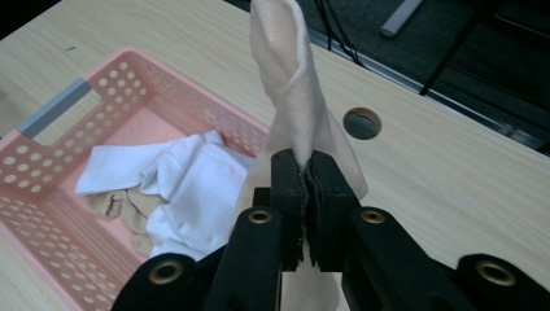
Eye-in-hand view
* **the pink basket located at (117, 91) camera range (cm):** 33.8
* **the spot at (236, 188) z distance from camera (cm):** 31.0
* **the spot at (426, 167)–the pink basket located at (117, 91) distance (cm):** 38.3
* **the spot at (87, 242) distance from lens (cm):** 30.7
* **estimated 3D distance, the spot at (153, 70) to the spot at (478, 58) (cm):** 136.1
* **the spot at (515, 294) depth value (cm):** 5.1
